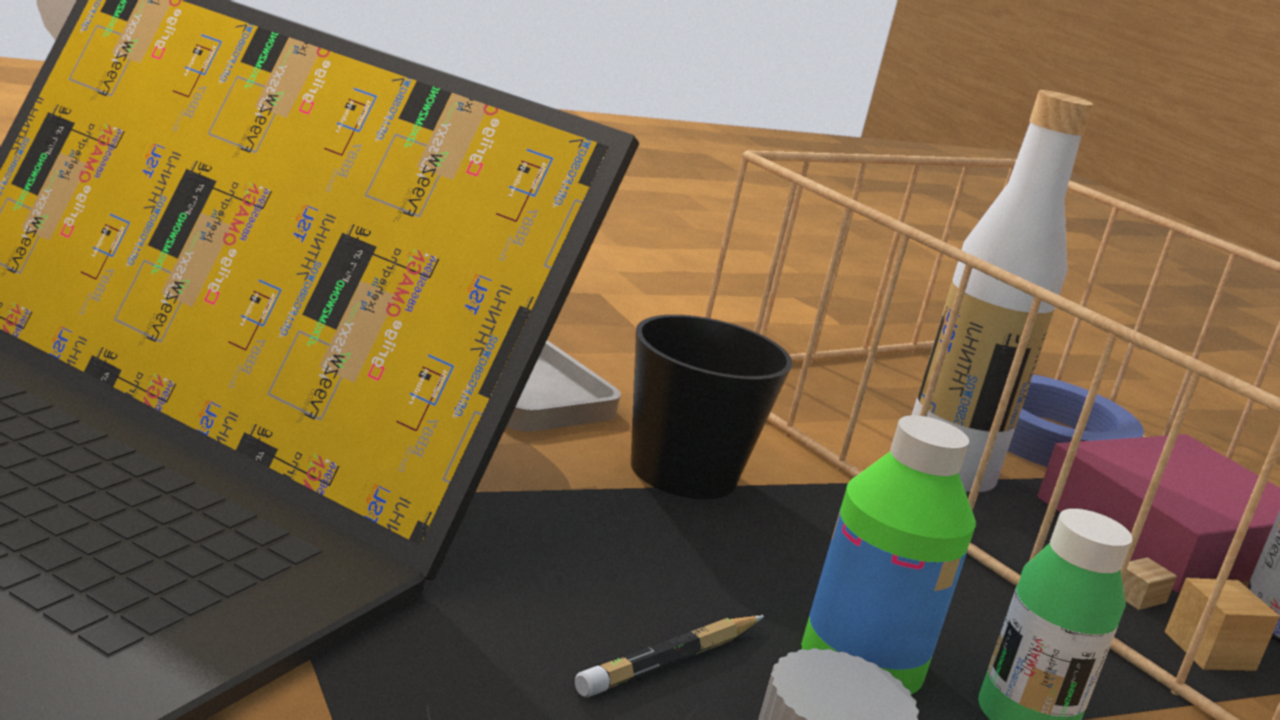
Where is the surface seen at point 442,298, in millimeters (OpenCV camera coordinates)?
(-89, -28, 623)

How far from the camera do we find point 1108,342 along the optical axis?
665 mm

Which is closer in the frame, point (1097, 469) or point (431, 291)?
point (431, 291)

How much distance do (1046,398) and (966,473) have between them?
176mm

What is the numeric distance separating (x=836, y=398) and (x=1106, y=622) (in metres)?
0.364

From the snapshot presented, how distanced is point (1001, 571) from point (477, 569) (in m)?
0.279

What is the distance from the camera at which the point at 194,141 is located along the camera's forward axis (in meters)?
0.696

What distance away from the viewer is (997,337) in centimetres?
78.5

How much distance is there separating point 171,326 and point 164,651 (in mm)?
212

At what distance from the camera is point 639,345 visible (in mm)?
723

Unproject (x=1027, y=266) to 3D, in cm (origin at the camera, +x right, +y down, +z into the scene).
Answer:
(21.5, -5.2, 77.0)

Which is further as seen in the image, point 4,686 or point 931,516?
point 931,516

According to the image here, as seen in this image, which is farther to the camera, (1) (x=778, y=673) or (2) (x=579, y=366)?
(2) (x=579, y=366)

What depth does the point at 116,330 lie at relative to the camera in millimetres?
682

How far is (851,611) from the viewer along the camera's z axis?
58.8 cm

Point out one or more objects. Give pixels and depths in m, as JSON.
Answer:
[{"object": "cup", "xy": [700, 407], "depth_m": 0.708}, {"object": "bottle", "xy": [998, 307], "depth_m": 0.780}]

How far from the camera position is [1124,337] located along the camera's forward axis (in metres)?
0.658

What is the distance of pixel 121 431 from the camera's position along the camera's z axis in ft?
2.140
